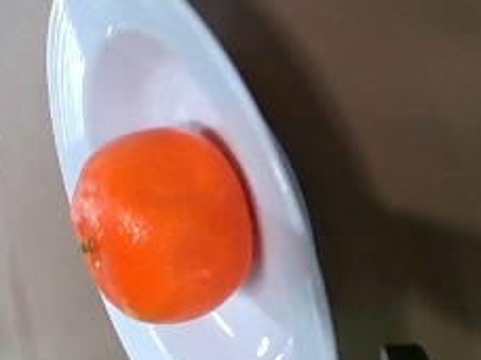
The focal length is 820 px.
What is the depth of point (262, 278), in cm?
31.0
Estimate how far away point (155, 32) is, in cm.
29.3
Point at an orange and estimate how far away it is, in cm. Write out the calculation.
Position in the image: (161, 209)
Endpoints: (132, 133), (197, 315)
Size in the image = sqrt((197 - 132)**2 + (315 - 133)**2) = 193 px
Physical size ~ 7.2 cm
Depth = focal length * physical size / size in the image = 820 * 7.2 / 193 = 30.6 cm
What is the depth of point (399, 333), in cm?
25.3
